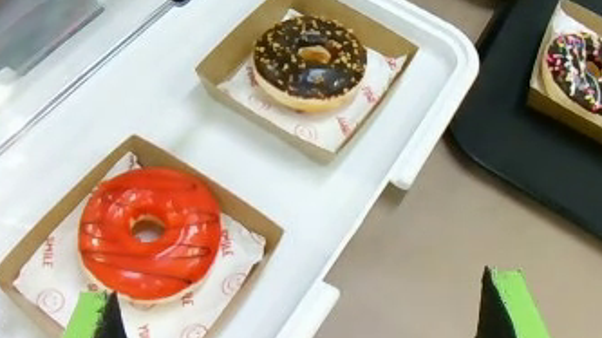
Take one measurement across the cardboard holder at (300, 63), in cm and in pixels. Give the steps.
Real size ≈ 13.5 cm
Opposite edges: (238, 26), (379, 110)
Size in pixels = √((379 − 238)² + (110 − 26)²) = 164 px
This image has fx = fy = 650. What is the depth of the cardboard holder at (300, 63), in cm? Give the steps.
Distance from the camera = focal length × real size / size in pixels = 650 × 13.5 / 164 = 53.5 cm
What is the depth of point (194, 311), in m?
0.409
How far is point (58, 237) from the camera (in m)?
0.422
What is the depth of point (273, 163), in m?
0.488
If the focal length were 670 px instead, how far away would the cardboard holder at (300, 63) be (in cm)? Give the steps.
Distance from the camera = focal length × real size / size in pixels = 670 × 13.5 / 164 = 55.2 cm
